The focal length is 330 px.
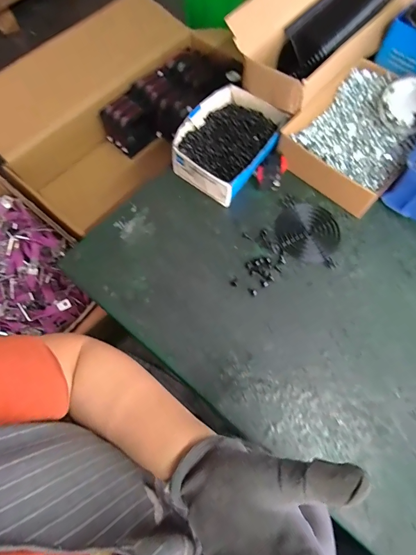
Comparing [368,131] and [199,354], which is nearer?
[199,354]

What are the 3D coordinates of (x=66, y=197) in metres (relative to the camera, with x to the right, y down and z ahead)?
(-0.341, -0.192, 0.805)

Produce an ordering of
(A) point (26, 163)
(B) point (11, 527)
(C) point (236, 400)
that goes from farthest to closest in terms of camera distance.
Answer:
(A) point (26, 163) → (C) point (236, 400) → (B) point (11, 527)

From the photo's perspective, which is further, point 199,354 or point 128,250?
point 128,250

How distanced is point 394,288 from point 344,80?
1.092 ft

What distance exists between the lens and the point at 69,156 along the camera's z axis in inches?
29.85

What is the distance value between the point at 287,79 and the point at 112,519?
51.7 centimetres

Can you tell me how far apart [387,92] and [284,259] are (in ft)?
1.01

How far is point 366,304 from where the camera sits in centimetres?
42.7

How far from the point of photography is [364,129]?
0.50 meters

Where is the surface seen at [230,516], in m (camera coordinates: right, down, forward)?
(0.016, 0.161, 0.219)

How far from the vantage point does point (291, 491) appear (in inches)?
7.85

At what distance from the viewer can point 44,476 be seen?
221 mm

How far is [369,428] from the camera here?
378 millimetres

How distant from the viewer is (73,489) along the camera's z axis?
231 millimetres

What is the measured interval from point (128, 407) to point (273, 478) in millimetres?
153

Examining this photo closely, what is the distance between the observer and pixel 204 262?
45.1cm

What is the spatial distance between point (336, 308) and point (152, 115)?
57.8cm

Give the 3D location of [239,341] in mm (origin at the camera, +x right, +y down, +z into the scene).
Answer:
(39, 80, 405)

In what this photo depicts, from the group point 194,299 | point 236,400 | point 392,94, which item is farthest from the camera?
point 392,94

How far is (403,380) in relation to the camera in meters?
0.40

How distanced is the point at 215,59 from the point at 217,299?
2.221 feet

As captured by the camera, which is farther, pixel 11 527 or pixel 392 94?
pixel 392 94
